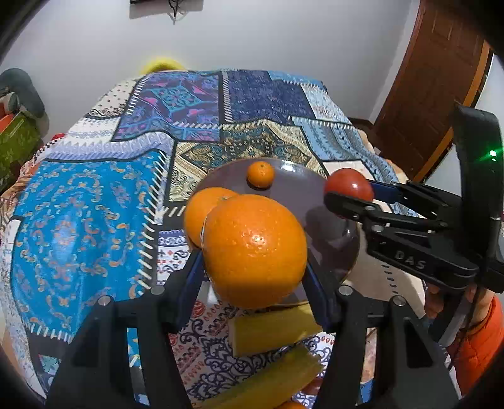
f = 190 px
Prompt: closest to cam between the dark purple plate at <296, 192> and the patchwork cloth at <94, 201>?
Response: the patchwork cloth

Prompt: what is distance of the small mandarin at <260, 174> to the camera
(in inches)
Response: around 9.2 inches

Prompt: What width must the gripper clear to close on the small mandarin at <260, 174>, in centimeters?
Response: around 3.5 centimeters

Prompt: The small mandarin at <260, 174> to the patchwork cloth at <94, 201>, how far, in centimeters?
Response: around 20.8 centimeters

